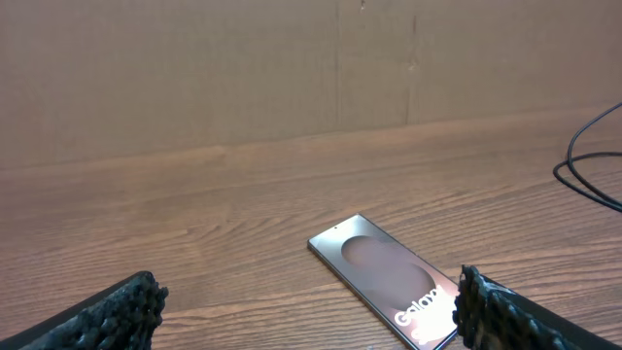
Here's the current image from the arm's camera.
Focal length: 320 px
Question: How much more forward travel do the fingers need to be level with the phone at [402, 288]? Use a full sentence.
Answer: The axial distance from the jaws to the phone at [402, 288] is 143 mm.

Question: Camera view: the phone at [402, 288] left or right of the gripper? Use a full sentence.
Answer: The phone at [402, 288] is positioned to the gripper's right.

